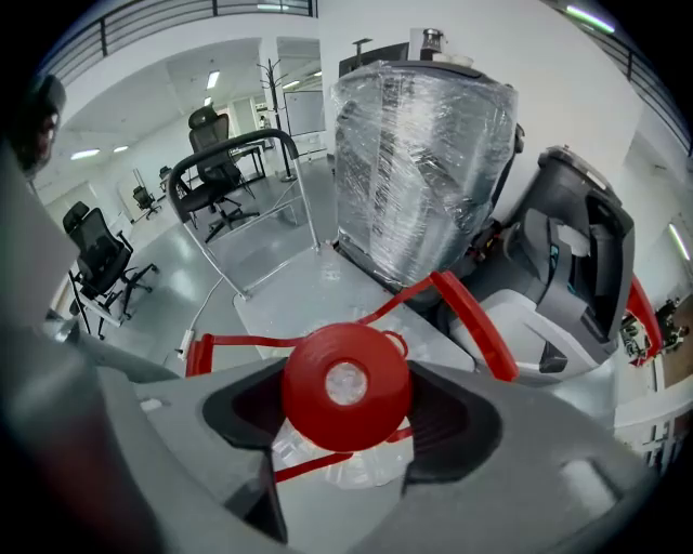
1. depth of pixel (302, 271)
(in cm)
Its depth is about 89.4 centimetres.
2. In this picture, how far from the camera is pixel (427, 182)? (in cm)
Around 42.7 centimetres.
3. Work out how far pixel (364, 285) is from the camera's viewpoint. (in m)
Maybe 0.830 metres.
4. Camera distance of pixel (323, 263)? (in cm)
92.1 centimetres.
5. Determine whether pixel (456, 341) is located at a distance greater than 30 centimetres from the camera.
yep
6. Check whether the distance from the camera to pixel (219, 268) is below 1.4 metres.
yep
